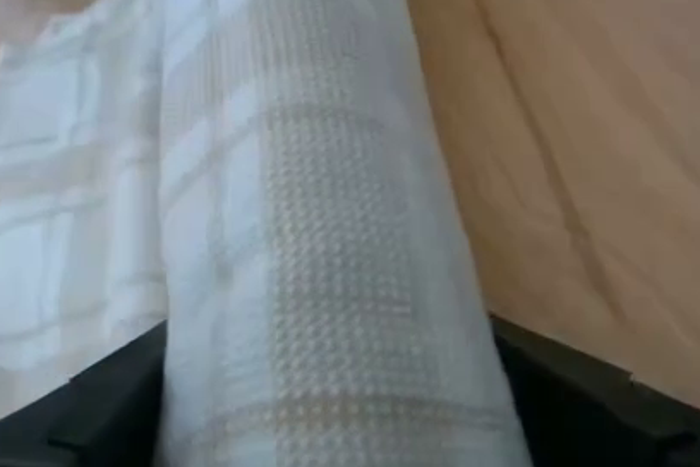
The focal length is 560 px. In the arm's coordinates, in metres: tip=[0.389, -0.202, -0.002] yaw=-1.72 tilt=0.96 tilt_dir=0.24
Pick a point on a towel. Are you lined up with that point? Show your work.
Towel: at (201, 186)
Spot straight below the gripper: (332, 346)
Offset right in the picture ~ -0.009 m
Offset up in the picture ~ 0.020 m
Picture right, in the arm's axes = (cos(yaw), sin(yaw)) = (cos(-1.72), sin(-1.72)) = (-0.149, -0.989)
Picture up, in the arm's axes = (-sin(yaw), cos(yaw)) = (0.989, -0.149)
Move = offset right * picture right + offset up * picture up = -0.009 * (-0.149, -0.989) + 0.020 * (0.989, -0.149) = (0.021, 0.006) m
Target = tip + move = (0.389, -0.202) + (0.021, 0.006) = (0.410, -0.196) m
Distance to move = sqrt(0.021**2 + 0.006**2) = 0.022 m
Lined up (within 0.02 m)? 0.022 >= 0.02, so no
